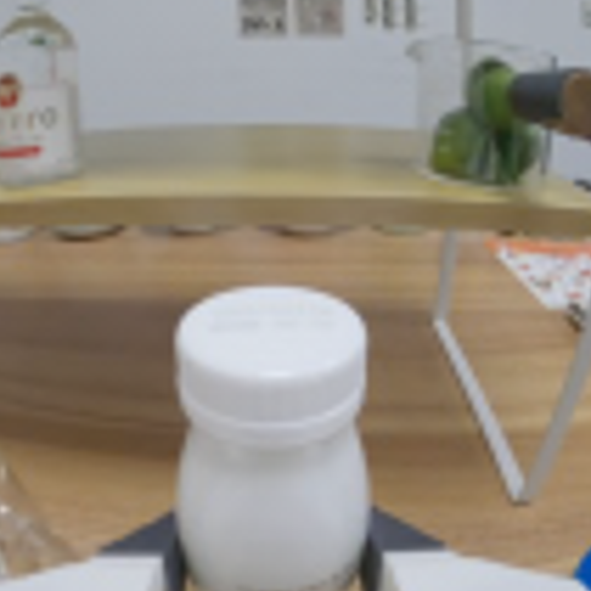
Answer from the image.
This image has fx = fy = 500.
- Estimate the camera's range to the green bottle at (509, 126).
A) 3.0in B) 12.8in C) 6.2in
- C)
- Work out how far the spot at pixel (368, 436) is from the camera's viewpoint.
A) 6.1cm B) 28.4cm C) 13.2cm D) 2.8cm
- B)
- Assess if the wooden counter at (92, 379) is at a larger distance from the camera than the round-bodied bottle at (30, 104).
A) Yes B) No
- A)
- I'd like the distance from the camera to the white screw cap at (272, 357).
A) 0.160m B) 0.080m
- B)
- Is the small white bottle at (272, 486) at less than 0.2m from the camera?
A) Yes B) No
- A)
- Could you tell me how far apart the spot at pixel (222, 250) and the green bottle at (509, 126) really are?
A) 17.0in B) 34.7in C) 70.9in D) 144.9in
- A)
